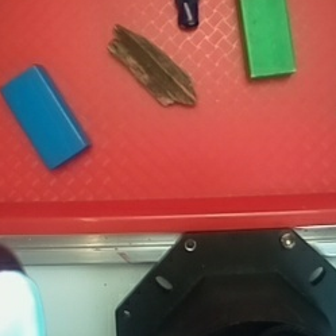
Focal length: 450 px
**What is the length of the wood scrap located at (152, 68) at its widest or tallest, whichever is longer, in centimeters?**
My estimate is 7.0 cm.

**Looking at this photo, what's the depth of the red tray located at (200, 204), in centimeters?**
28.2 cm or so.

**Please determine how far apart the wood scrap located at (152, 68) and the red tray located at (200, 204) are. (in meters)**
It comes to 0.092 m.

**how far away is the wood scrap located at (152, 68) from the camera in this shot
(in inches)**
Approximately 11.3 in.

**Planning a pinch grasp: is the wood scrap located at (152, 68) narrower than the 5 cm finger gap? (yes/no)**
yes

